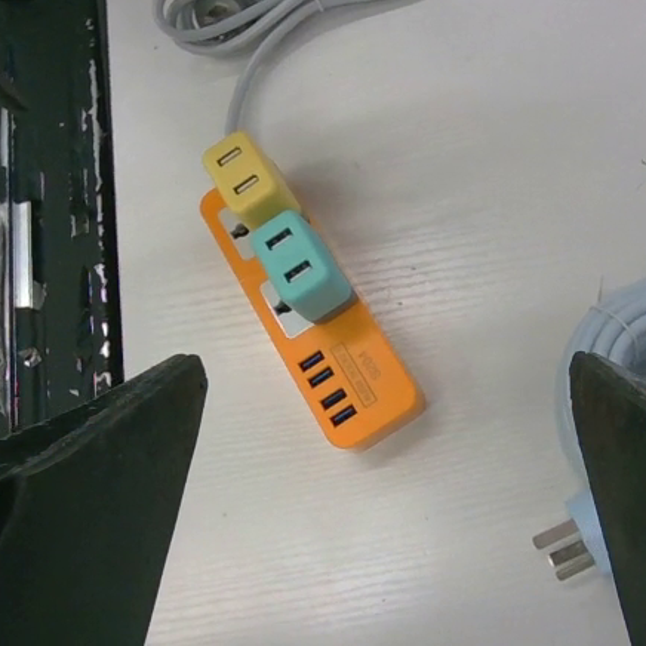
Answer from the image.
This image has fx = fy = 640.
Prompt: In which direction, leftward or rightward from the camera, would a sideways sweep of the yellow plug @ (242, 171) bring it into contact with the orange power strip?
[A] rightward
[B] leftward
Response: [A]

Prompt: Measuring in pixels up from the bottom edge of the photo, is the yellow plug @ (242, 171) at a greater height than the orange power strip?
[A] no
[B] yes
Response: [B]

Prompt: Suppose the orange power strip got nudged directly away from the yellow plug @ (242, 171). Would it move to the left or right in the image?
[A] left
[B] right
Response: [B]

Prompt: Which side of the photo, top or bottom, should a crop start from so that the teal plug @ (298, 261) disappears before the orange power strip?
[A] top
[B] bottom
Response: [A]

